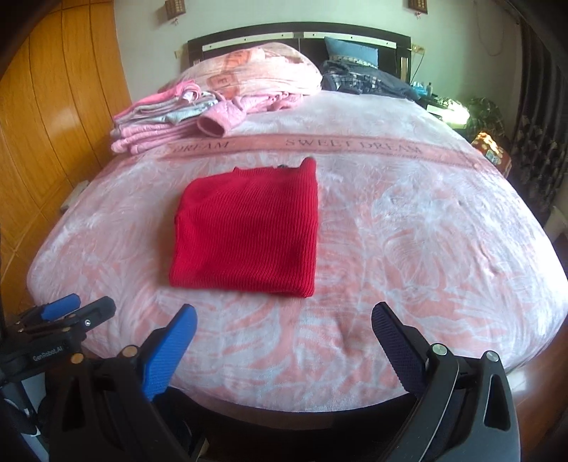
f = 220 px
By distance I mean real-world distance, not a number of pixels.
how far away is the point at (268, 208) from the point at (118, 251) 0.315 metres
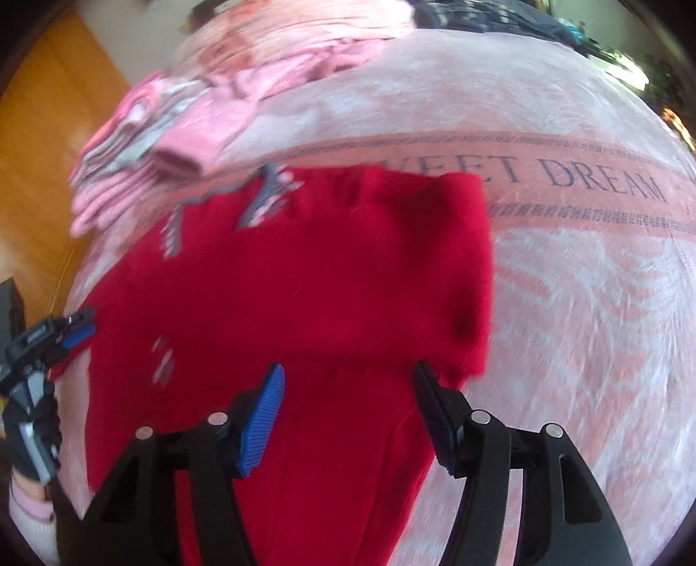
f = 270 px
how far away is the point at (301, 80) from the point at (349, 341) 0.547 metres
